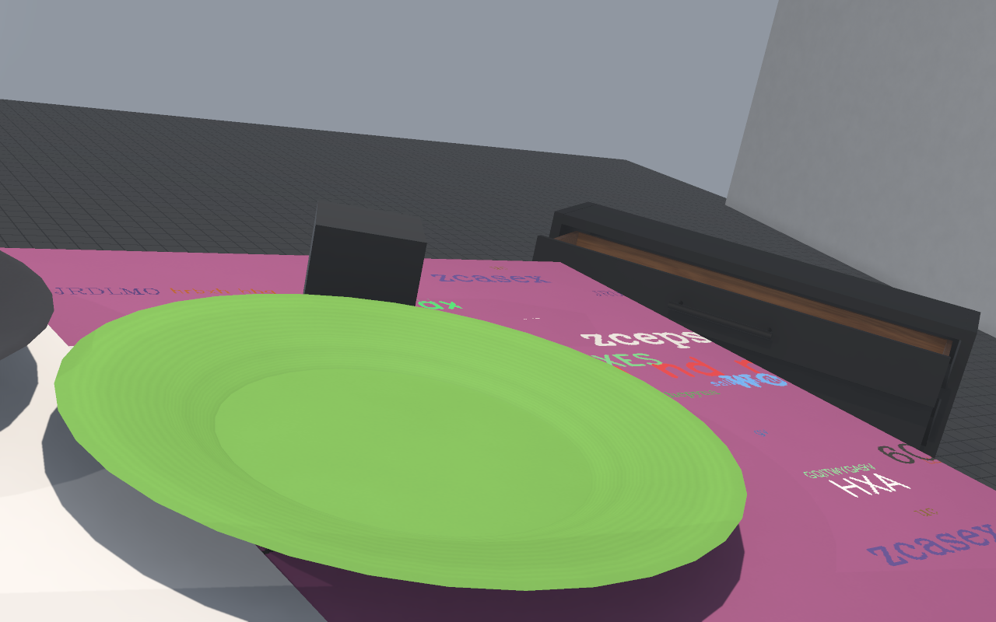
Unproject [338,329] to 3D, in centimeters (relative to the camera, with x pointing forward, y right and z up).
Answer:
(34.4, -4.8, -0.6)

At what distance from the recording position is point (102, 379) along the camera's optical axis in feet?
0.88

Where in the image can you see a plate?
(400, 442)

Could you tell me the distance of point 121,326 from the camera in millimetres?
302

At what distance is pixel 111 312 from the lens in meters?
0.35

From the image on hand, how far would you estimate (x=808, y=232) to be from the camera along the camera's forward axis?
492.9 centimetres

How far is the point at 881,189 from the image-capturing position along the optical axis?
4531 mm

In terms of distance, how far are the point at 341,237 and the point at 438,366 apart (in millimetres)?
54

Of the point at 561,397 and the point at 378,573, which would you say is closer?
the point at 378,573

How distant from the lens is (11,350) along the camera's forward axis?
10.15 inches

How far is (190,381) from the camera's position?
0.952 feet

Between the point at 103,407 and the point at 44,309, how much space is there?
4.6 cm

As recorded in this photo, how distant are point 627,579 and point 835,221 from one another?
477.4 centimetres

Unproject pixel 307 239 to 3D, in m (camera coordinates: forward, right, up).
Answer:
(3.358, -0.560, 0.212)

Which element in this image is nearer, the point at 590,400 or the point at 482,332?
the point at 590,400

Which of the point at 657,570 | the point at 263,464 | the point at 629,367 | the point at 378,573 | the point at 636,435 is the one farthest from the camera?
the point at 629,367

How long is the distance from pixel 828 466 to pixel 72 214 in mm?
3053

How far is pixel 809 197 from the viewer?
4943 mm
